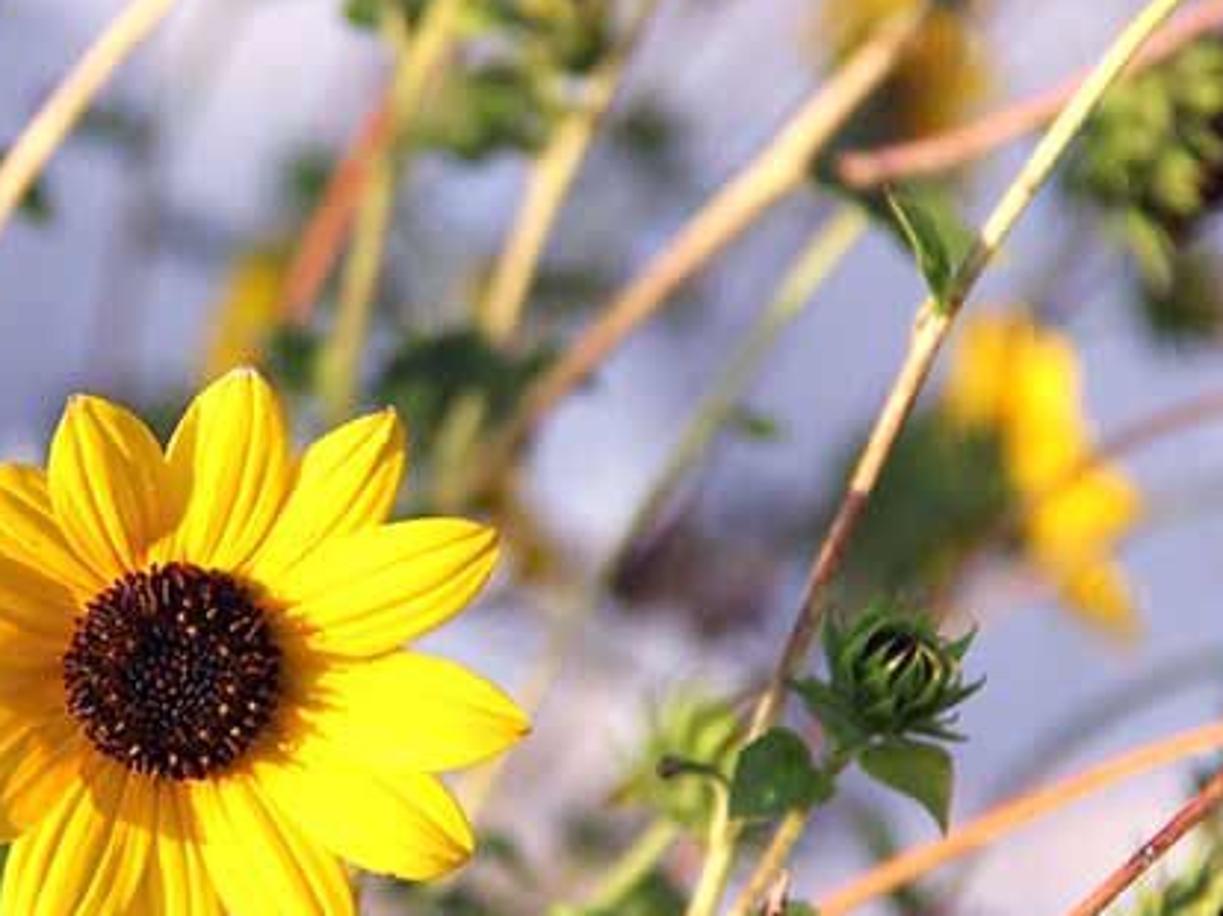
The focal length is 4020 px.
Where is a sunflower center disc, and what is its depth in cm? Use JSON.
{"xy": [172, 672], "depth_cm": 41.0}
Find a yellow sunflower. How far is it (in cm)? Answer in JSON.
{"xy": [199, 689], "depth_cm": 40.9}
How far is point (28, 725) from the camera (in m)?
0.409
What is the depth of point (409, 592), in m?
0.399
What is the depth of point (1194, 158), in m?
0.534
